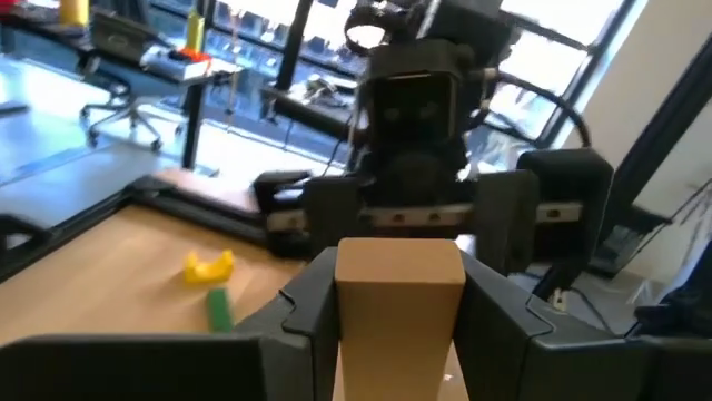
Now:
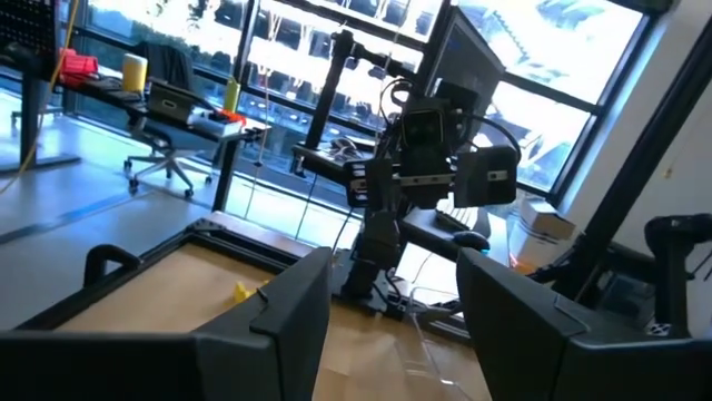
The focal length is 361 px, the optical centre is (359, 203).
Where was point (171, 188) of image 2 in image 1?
[136, 140]
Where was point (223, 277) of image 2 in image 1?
[171, 248]
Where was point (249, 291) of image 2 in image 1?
[203, 263]
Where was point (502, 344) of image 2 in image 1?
on the gripper
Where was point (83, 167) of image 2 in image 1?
[33, 117]
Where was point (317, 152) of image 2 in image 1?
[290, 94]
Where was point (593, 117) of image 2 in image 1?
[589, 57]
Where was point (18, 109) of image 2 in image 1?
out of view
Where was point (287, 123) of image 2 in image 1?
[265, 68]
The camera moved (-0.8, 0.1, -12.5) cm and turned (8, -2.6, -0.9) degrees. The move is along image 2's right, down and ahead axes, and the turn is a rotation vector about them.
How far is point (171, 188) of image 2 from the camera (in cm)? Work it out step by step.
Match in image 1: (136, 140)
Lens distortion: small
Without the rotation = (136, 140) rotated by (-8, 2.6, 0.9) degrees = (162, 189)
Disparity in x = 162 - 171 = -9 px, too small to triangulate
Depth by eye: about 295.9 cm
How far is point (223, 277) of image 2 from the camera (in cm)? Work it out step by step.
Match in image 1: (171, 248)
Lens distortion: small
Without the rotation = (171, 248) rotated by (-8, 2.6, 0.9) degrees = (186, 296)
Disparity in x = 186 - 223 = -37 px
Pixels from centre = 186 - 359 = -173 px
Depth = (focal length * move right - pixels from centre * move ahead) / disparity = (361 * (-0.8) - (-173) * (-12.5)) / (-37) = (-288.8 - 2162.5) / (-37) = -2451.3 / (-37) = 66.3 cm
